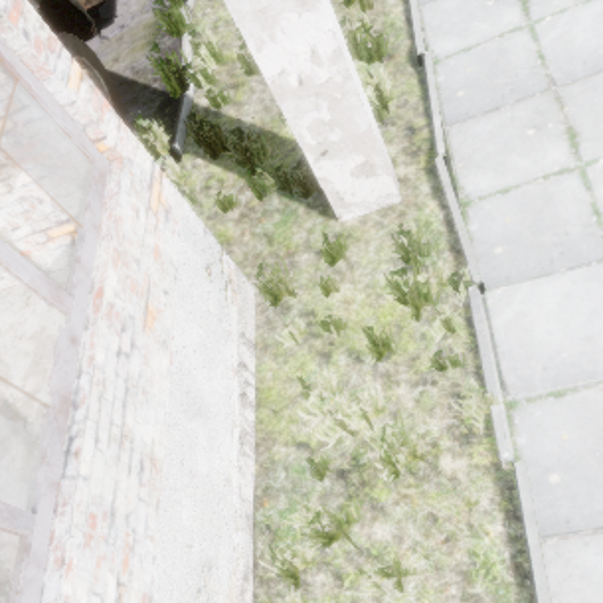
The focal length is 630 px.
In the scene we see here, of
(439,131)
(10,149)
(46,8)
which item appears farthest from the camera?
(46,8)

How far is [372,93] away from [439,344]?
9.69ft

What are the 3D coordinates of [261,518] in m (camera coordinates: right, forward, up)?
(-0.30, 4.67, -1.68)

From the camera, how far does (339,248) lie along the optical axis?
18.7 feet

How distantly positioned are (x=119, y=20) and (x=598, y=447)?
943 cm

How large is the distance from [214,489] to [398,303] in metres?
2.18

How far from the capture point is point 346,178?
18.9 feet

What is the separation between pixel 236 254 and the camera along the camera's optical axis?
6.51 m

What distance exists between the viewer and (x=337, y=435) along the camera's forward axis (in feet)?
15.7

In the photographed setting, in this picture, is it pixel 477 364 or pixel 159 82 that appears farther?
pixel 159 82

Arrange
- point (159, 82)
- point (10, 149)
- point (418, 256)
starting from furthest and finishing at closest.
point (159, 82)
point (418, 256)
point (10, 149)

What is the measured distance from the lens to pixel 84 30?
27.9 feet

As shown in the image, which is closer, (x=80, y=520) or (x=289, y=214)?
(x=80, y=520)

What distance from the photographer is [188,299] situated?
4820 millimetres

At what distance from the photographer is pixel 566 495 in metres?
3.87

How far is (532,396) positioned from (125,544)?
2.88 meters

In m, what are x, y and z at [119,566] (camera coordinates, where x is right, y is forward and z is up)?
(-0.95, 3.16, -1.39)

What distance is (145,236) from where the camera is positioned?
4.51 metres

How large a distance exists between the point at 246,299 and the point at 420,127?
2.40 metres

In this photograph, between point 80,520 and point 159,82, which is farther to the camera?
point 159,82

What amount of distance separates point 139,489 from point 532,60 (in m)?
5.32

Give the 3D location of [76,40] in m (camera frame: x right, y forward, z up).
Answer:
(-2.63, 8.24, 2.97)

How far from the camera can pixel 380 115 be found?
21.6ft
